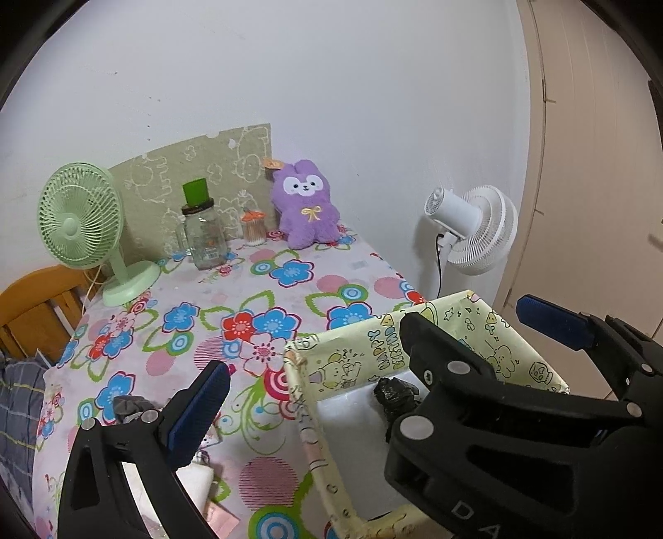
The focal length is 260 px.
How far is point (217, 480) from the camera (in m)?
0.174
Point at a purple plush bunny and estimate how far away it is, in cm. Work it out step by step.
Pixel: (300, 191)
Edge pixels: (279, 212), (330, 196)
Span in the image = √((330 - 279)² + (212 - 196)²) = 53 px
True span ≈ 11.7 cm
Distance = focal length × true span / span in the image = 260 × 11.7 / 53 = 57.4 cm
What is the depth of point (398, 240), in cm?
81.5
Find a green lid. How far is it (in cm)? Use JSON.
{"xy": [197, 193], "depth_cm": 42.1}
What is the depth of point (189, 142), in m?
0.455
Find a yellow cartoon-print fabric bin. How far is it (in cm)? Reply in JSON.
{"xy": [318, 371], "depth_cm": 21.2}
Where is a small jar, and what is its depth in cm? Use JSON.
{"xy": [203, 229], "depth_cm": 45.0}
